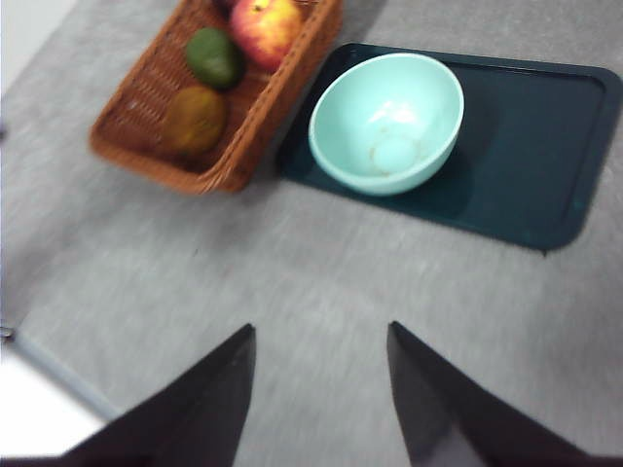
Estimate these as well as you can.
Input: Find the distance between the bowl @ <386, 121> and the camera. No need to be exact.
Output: about 40 cm
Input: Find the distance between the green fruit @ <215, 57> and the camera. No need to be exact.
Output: about 45 cm
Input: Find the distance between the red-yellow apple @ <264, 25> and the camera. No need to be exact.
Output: about 42 cm
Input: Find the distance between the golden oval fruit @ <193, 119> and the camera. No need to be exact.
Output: about 44 cm
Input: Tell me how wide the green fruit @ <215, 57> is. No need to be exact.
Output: about 6 cm
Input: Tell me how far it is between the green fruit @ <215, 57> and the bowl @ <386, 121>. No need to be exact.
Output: about 19 cm
